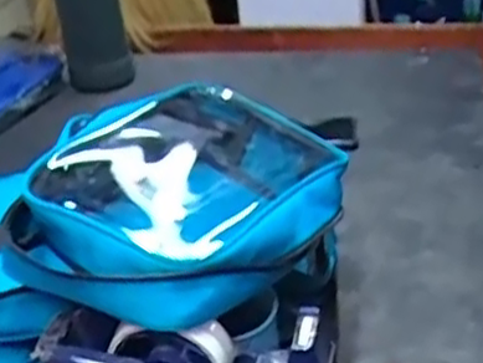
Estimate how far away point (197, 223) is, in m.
0.58
